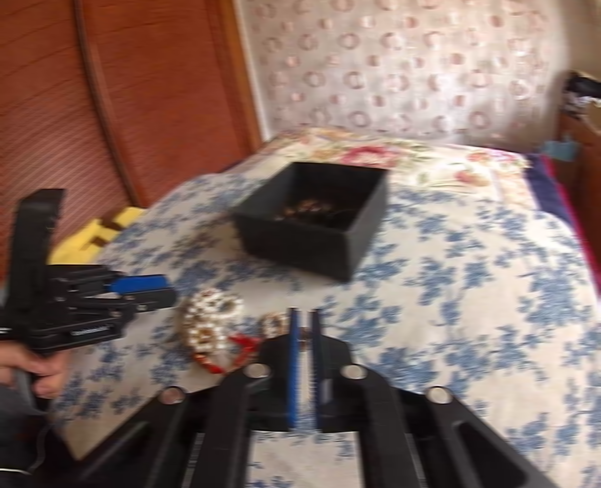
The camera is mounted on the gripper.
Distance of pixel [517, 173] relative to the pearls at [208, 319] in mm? 1277
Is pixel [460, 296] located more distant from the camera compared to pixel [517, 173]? No.
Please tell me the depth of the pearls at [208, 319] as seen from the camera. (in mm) 214
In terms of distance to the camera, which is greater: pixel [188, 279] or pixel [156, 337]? pixel [188, 279]
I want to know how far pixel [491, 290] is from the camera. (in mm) 202
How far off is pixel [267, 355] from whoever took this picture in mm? 87
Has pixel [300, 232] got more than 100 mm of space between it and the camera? Yes.
